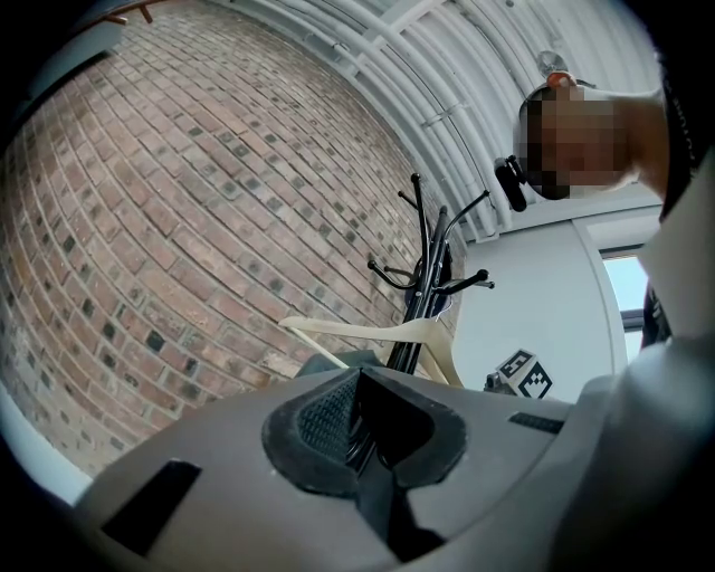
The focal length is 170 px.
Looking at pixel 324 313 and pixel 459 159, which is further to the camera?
pixel 459 159

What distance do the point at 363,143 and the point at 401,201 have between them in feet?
1.216

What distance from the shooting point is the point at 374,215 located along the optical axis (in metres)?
0.706

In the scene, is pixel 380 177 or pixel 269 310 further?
pixel 380 177

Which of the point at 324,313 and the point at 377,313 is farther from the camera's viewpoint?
the point at 377,313

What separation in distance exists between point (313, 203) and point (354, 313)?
1.321 ft

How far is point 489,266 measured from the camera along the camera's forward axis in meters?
1.287

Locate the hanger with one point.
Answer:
[369,334]

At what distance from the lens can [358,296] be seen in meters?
0.606

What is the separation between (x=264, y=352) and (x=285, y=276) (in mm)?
214

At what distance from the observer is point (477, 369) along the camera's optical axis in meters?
0.907

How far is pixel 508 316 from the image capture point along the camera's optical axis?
963 mm

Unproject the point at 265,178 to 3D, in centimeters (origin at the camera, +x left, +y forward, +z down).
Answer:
(28.4, 42.5, -32.6)

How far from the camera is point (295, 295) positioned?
46.3cm

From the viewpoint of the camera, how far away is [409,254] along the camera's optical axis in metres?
0.840

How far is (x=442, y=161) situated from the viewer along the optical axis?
0.977 m

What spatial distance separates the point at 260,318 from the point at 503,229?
1741 mm

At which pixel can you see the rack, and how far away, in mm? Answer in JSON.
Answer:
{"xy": [430, 269], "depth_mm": 379}

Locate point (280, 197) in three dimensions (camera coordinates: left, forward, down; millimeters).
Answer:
(237, 455, -269)
